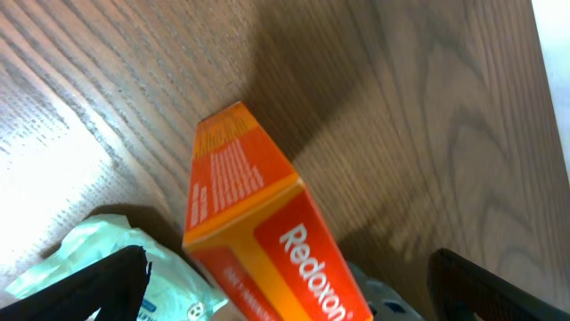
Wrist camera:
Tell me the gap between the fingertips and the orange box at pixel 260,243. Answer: 1.9 cm
